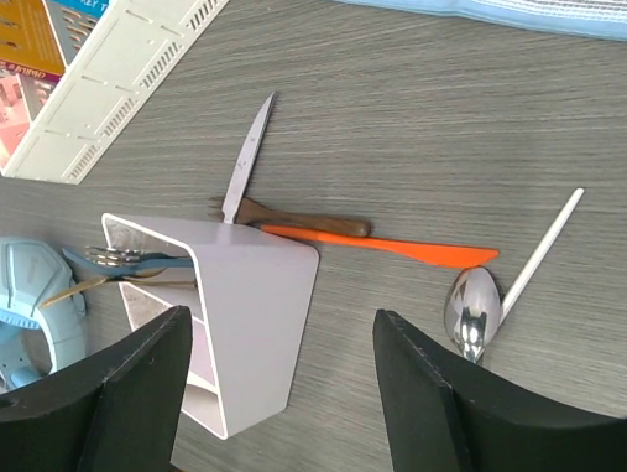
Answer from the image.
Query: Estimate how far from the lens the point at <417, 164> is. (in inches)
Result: Around 13.3 in.
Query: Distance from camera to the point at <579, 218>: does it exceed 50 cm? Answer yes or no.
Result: No.
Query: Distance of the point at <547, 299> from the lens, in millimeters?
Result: Around 290 mm.
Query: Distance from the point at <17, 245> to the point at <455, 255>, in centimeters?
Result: Around 49.6 cm.
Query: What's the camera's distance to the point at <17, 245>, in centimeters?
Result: Around 54.9 cm.
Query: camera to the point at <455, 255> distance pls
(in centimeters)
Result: Around 32.0 cm.
